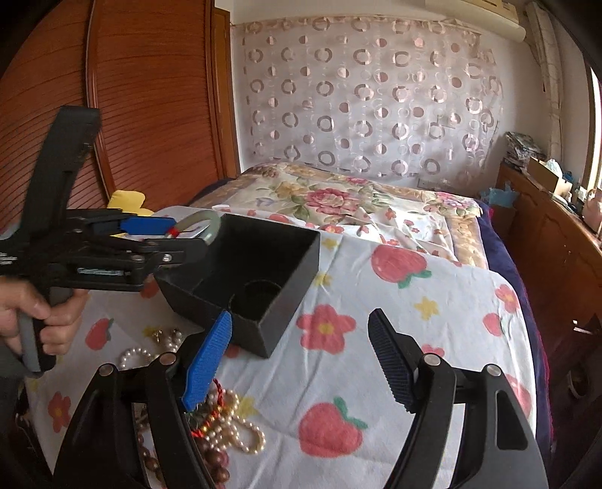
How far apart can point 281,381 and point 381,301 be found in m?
0.132

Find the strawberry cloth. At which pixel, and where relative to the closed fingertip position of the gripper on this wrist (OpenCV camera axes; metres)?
(433, 320), offset (0.139, 0.033, 0.078)

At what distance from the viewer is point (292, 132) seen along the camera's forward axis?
6.179ft

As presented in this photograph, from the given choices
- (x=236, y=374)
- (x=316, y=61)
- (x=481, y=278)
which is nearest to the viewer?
(x=236, y=374)

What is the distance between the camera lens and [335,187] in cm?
117.8

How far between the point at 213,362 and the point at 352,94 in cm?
200.1

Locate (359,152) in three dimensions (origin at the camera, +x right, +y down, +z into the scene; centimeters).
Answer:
(50.3, -86.3, 180.3)

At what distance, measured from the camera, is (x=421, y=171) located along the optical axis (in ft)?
5.540

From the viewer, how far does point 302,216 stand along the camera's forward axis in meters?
0.925

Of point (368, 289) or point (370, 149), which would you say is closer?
point (368, 289)

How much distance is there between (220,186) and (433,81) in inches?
68.85

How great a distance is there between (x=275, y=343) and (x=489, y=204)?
66.98 inches

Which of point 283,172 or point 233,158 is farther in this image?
point 233,158

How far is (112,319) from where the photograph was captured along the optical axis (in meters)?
0.212

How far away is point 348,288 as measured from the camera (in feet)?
0.832

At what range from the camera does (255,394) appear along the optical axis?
0.529 ft

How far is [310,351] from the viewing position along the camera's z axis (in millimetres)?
193

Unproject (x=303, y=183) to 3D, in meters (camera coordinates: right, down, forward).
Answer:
(0.016, -0.370, 1.190)
